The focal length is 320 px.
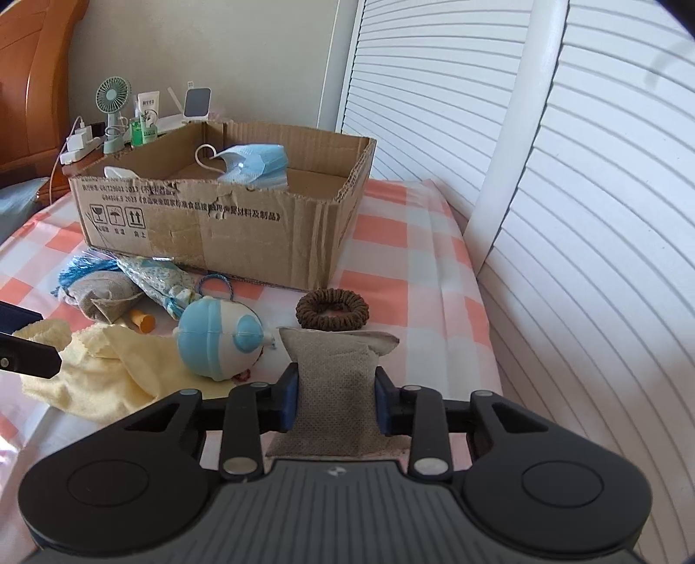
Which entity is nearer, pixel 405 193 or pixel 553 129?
pixel 553 129

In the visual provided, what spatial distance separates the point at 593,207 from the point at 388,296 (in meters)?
0.201

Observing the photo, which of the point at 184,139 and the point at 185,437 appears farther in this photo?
the point at 184,139

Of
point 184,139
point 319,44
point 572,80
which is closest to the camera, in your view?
point 572,80

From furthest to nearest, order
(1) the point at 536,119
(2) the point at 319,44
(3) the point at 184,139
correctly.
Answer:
(2) the point at 319,44 > (3) the point at 184,139 > (1) the point at 536,119

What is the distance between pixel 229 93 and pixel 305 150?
2.173 feet

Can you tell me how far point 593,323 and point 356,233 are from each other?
24.6cm

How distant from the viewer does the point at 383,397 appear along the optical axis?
0.345 feet

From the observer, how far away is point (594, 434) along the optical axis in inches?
7.99

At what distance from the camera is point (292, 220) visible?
0.665 ft

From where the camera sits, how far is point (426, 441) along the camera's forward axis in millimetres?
66

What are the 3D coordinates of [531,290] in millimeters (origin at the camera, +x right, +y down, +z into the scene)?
(199, -7, 288)

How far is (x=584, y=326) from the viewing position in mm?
225

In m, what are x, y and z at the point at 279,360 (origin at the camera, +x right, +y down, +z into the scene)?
(-0.036, 0.039, 0.197)

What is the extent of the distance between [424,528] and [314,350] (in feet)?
0.329

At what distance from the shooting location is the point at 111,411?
138 mm

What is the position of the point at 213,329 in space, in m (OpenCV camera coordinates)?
(-0.062, 0.016, 0.155)

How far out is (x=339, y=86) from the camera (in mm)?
869

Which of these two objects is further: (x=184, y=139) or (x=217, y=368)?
(x=184, y=139)

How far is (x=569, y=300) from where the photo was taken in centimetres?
24.1

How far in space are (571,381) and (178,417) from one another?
31.3 cm

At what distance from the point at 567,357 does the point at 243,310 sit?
281 mm

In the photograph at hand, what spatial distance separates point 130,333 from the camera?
0.159m
